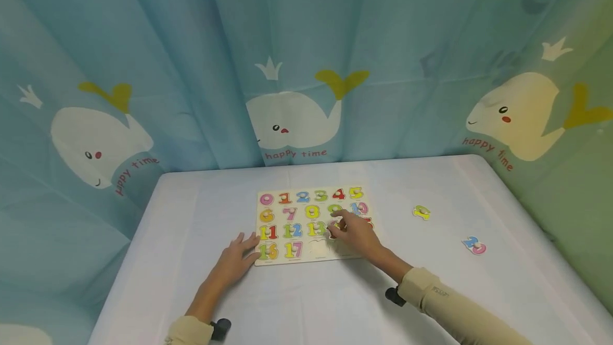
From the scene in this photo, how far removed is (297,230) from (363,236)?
0.577 ft

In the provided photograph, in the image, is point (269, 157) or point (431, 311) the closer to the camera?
point (431, 311)

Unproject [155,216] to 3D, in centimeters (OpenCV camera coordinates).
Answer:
(-37.9, 12.2, 61.1)

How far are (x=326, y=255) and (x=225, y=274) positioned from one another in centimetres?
21.9

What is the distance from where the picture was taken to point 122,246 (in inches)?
21.70

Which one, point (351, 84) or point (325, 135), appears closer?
point (351, 84)

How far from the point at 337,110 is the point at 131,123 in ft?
1.653

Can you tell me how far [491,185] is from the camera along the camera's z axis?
0.685 meters

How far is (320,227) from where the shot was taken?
602 mm

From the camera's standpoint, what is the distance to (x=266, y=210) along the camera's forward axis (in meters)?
0.633

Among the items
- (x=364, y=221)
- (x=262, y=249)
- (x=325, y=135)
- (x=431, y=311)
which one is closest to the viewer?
(x=431, y=311)

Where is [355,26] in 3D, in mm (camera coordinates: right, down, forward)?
(85, -282, 430)

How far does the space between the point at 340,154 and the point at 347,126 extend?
0.400 feet

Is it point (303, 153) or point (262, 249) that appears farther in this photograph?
point (303, 153)

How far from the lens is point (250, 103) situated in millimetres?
529

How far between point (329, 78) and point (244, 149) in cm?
30.5

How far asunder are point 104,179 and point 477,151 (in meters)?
1.029

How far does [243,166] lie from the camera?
2.442 feet

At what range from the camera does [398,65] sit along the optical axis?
50.9 cm

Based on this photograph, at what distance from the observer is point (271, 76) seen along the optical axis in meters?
0.473

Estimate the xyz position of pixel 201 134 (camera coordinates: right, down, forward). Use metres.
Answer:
(-0.271, -0.109, 0.631)

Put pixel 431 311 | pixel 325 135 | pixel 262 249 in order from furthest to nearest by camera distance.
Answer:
pixel 325 135 > pixel 262 249 > pixel 431 311

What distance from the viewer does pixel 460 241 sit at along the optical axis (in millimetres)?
574
